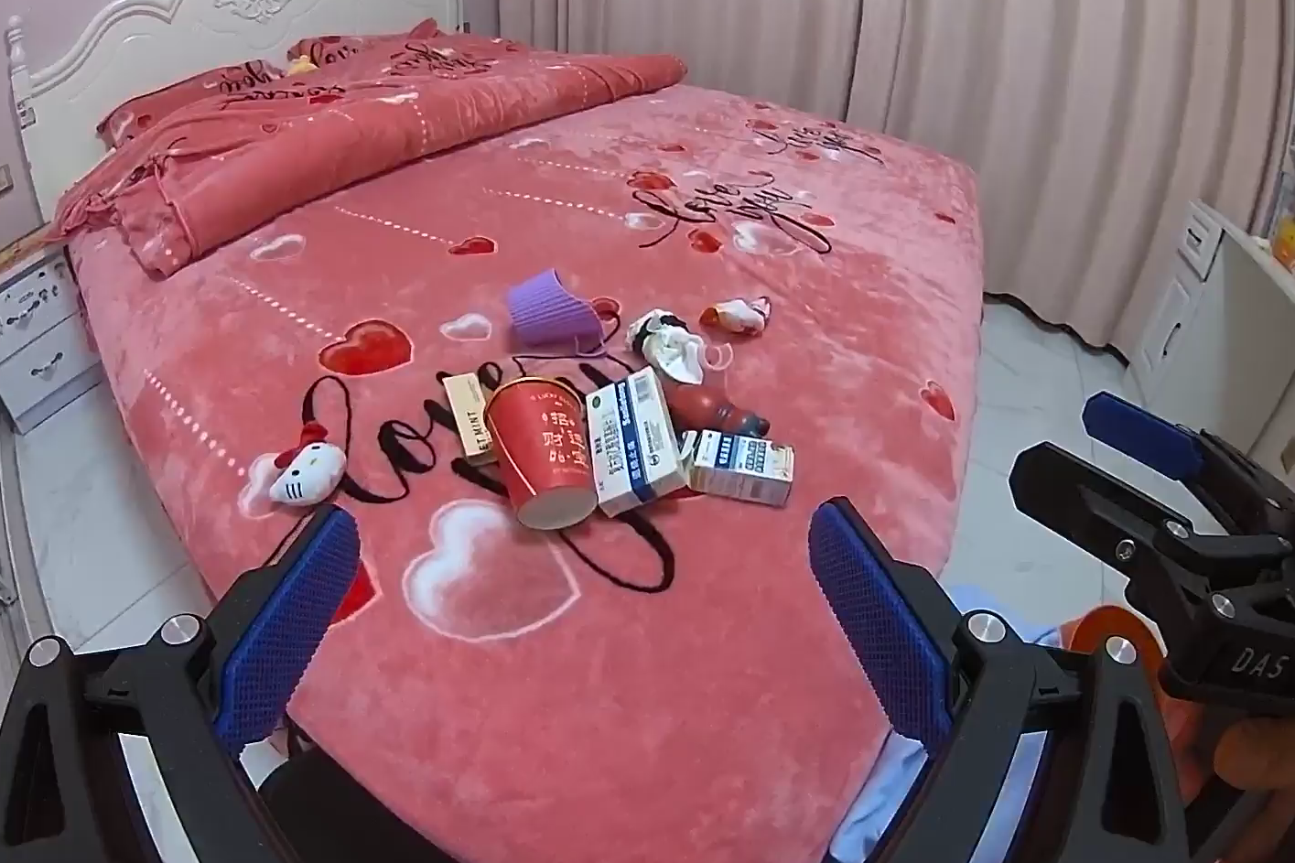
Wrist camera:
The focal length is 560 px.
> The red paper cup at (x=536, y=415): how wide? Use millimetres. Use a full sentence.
The true width of the red paper cup at (x=536, y=415) is 56 millimetres.
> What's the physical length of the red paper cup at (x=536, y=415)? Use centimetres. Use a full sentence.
At full length, the red paper cup at (x=536, y=415) measures close to 9.8 centimetres.
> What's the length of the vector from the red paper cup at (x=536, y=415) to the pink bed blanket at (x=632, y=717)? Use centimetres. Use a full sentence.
distance from the red paper cup at (x=536, y=415) to the pink bed blanket at (x=632, y=717) is roughly 18.6 centimetres
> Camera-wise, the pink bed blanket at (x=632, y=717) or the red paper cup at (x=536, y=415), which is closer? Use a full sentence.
When the pink bed blanket at (x=632, y=717) and the red paper cup at (x=536, y=415) are compared by distance to the camera, the closer is the pink bed blanket.
